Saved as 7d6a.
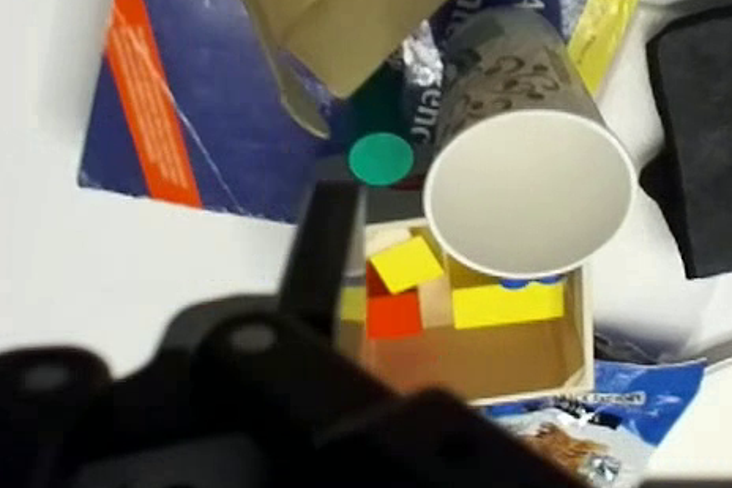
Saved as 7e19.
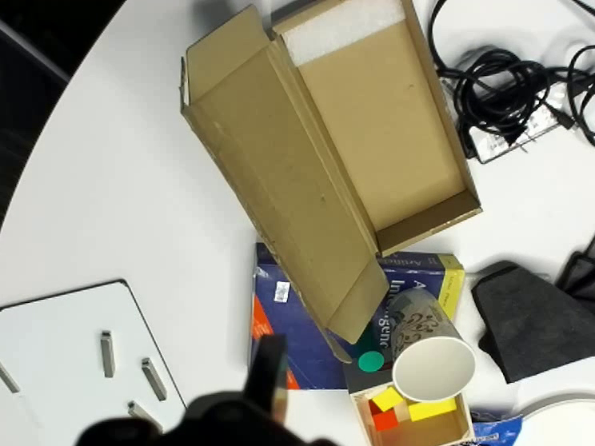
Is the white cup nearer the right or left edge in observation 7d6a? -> Right.
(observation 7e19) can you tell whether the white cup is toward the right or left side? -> Right.
